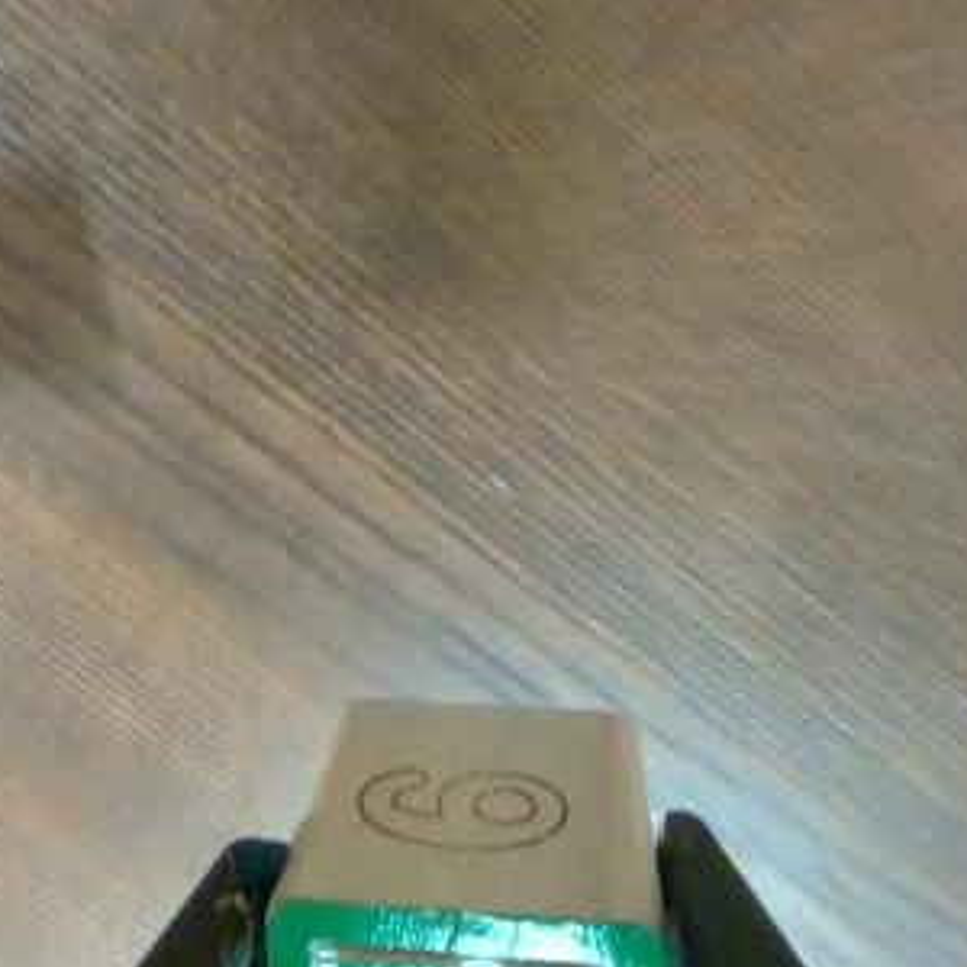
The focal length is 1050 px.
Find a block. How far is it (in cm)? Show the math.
Location: (465, 907)
Endpoints: (272, 901), (659, 906)
Size in the image = √((659 − 272)² + (906 − 901)²) = 387 px
True size ≈ 3.1 cm
Depth = focal length × true size ÷ size in the image = 1050 × 3.1 ÷ 387 = 8.4 cm
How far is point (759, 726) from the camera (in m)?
0.167
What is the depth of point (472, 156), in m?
0.142
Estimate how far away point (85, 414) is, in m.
0.152
